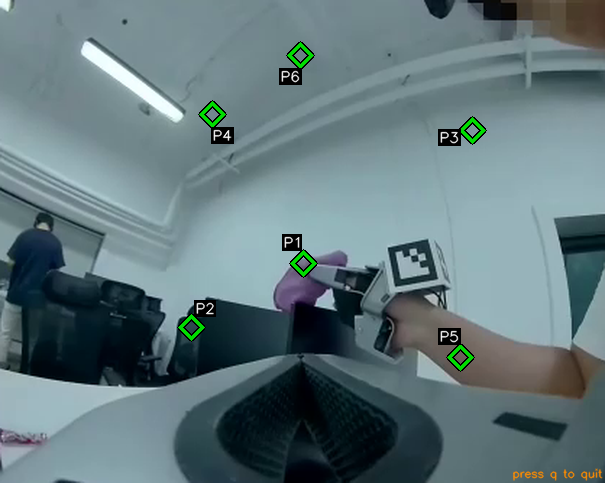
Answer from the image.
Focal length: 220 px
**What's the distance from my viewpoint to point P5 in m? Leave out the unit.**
0.19

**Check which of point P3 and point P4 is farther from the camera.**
point P4

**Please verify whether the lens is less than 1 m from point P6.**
no

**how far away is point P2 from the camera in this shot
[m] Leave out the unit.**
1.90

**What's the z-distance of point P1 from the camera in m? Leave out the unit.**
0.37

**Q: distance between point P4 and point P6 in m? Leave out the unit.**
1.35

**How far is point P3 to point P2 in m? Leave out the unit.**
2.94

